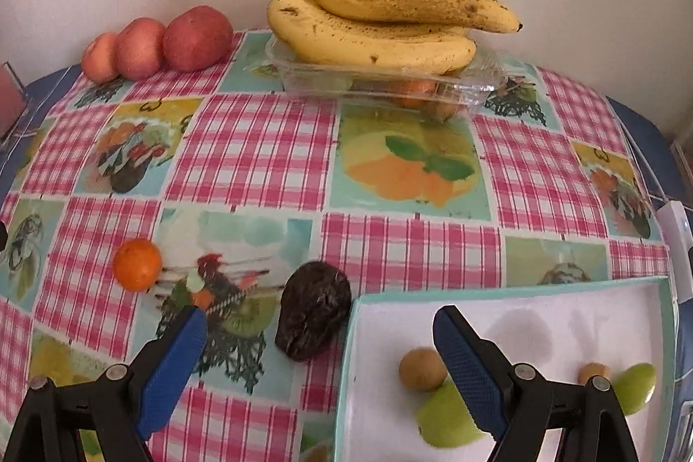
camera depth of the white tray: 6.0 in.
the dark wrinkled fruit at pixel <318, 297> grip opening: 1.4 in.
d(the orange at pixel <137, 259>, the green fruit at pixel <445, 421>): 7.7 in.
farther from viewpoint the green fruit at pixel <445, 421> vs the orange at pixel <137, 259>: The orange.
